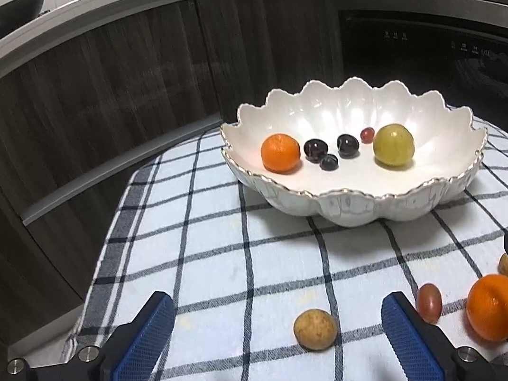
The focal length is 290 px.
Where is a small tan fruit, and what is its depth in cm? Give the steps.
Location: (315, 329)
Endpoints: (292, 330), (338, 330)
Span in pixels = 338 - 292 = 46 px
True span ≈ 2.8 cm
Depth = focal length * true span / span in pixels = 290 * 2.8 / 46 = 17.7 cm
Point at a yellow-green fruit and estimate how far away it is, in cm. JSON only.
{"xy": [393, 144], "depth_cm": 28.8}
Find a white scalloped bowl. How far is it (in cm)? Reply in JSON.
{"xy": [352, 201], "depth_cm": 19.0}
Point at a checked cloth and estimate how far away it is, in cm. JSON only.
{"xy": [233, 253], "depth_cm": 25.1}
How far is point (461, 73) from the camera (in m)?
0.500
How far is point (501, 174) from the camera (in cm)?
27.7
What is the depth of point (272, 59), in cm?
71.2
